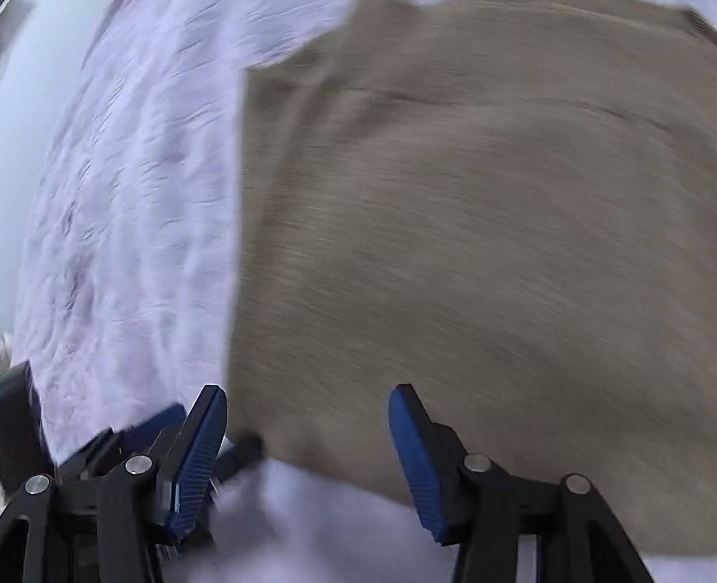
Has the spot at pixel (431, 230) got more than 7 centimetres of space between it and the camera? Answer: Yes
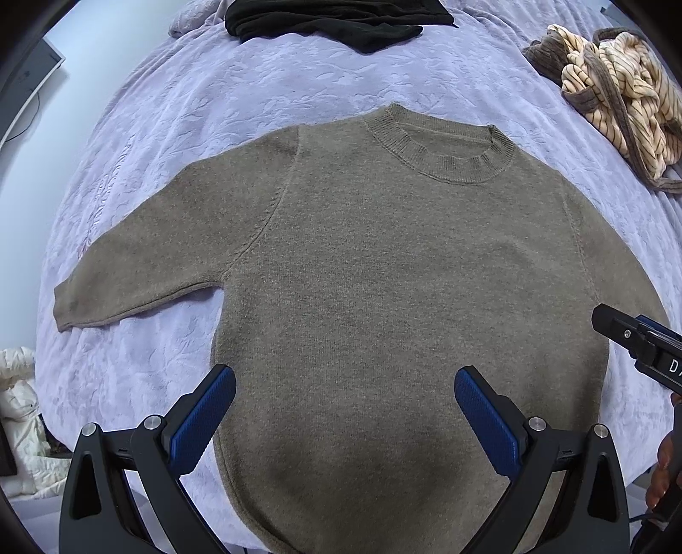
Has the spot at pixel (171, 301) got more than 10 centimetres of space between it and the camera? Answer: Yes
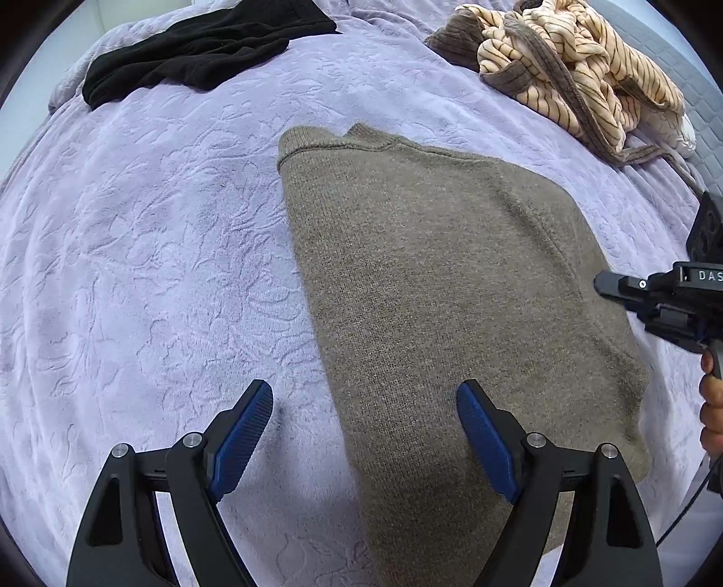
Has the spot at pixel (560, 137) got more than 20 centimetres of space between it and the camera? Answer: Yes
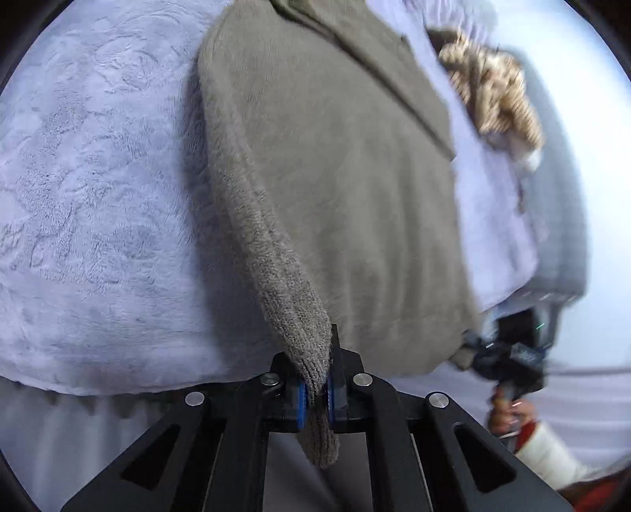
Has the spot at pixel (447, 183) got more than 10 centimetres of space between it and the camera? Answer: Yes
